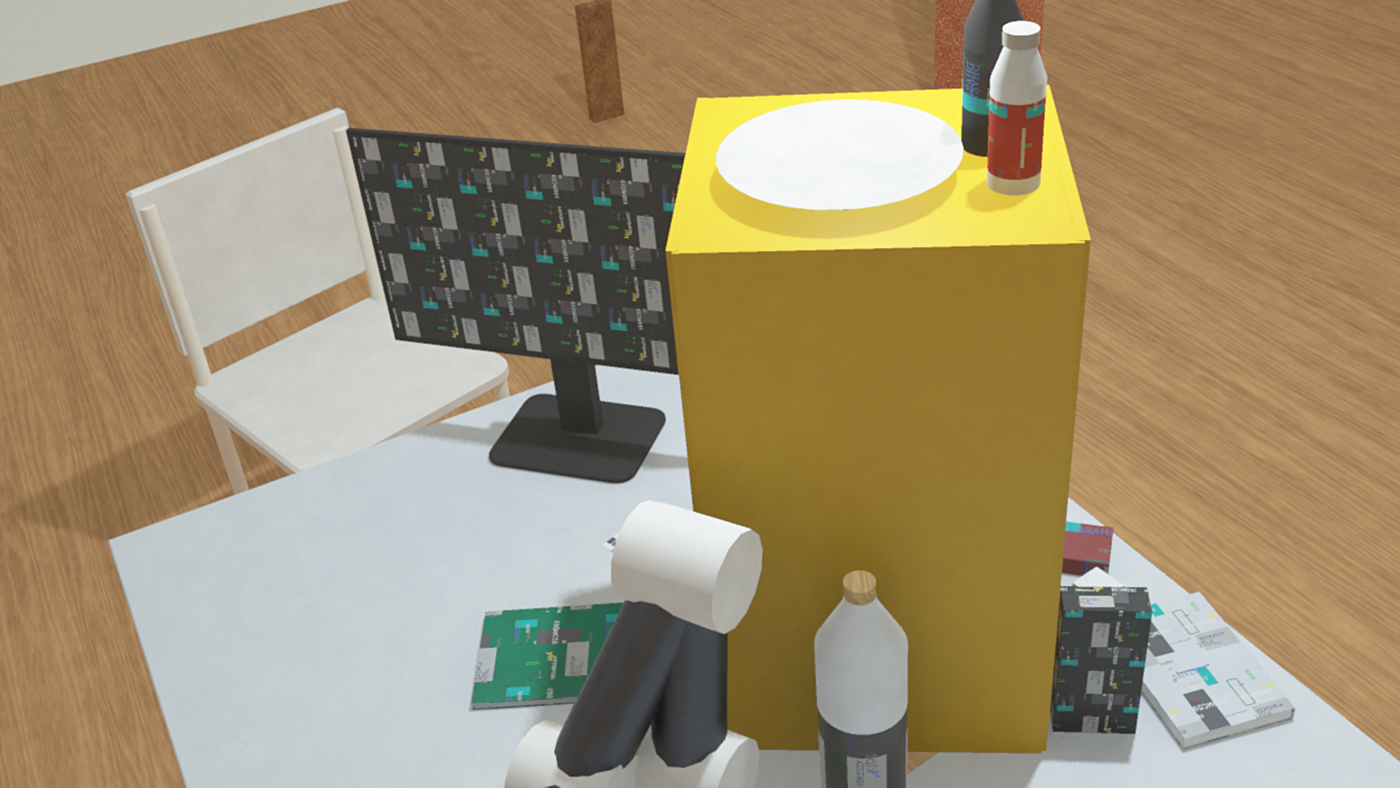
What gripper opening do I need for the box at column 1100, row 659? Reply in plain English.
In reality, the box at column 1100, row 659 is 0.09m wide.

Of the two, the book at column 1206, row 676 and the monitor at column 532, row 276, which is closest to the camera? Reply in plain English.
The nearer to the camera, of the book at column 1206, row 676 and the monitor at column 532, row 276, is the book.

